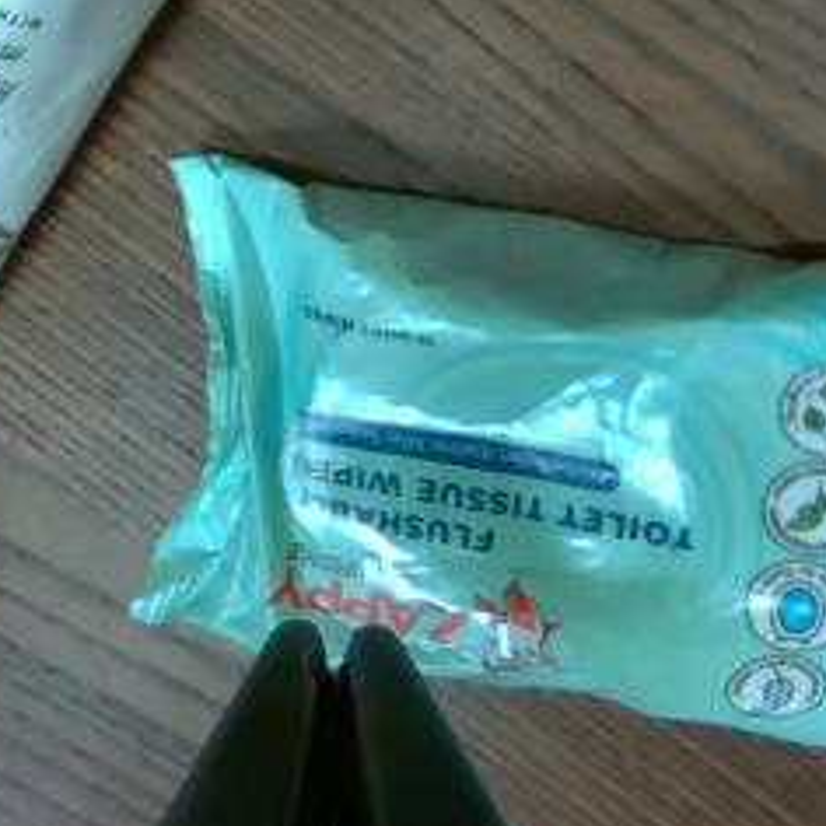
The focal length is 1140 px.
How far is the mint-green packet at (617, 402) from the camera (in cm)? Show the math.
Actual size: about 6.9 cm
Edge pixels: (585, 689), (636, 241)
Apparent size = sqrt((636 - 585)^2 + (689 - 241)^2) = 451 px
Distance from the camera = focal length * actual size / apparent size = 1140 * 6.9 / 451 = 17.4 cm
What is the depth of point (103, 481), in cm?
21.2
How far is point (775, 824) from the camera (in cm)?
19.6
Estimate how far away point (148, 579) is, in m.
0.201
